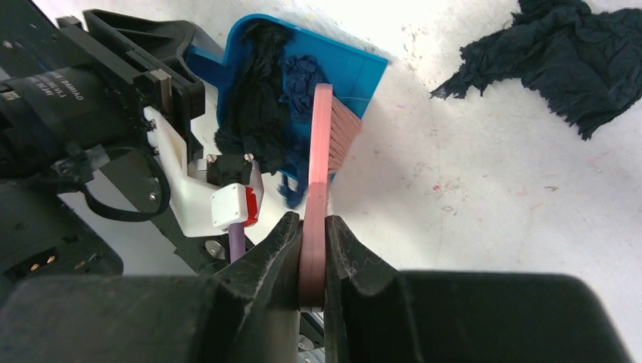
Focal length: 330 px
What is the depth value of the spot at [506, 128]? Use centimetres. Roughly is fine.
Approx. 21cm.
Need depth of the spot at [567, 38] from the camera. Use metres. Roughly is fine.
Approx. 0.17m.
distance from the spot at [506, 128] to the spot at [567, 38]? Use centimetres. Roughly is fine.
Approx. 6cm.
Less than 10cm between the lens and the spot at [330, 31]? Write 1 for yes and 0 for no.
0
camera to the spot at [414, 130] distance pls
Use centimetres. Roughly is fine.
Approx. 24cm.
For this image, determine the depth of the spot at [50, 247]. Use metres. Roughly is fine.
Approx. 0.12m.
